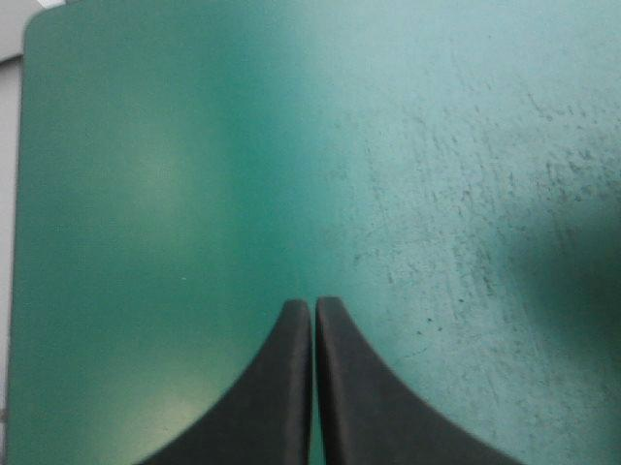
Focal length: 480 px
### The spot at pixel [453, 244] is how far from the camera? [cm]
41.7

### Is the spot at pixel [73, 48] nearer the camera than the spot at pixel [438, 55] is?
No

### Does the gap between the lens and the spot at pixel [430, 107] exceed 70 centimetres?
No

### So is the spot at pixel [69, 155] further from the camera than 20 centimetres, would you say?
Yes

### What's the spatial distance between the spot at pixel [69, 155] and the spot at pixel [571, 164]? [cm]
49.3

